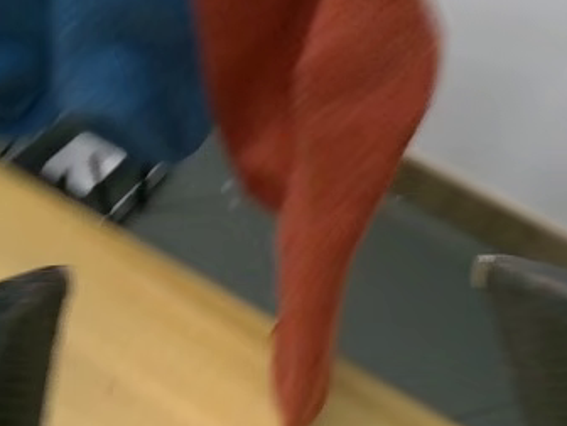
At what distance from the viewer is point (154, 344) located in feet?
0.972

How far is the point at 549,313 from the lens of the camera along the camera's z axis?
0.088 meters

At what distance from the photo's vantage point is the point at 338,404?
0.280 meters

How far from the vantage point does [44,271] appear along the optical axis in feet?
0.304

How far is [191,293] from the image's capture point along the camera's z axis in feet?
1.027

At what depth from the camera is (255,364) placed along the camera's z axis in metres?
0.292
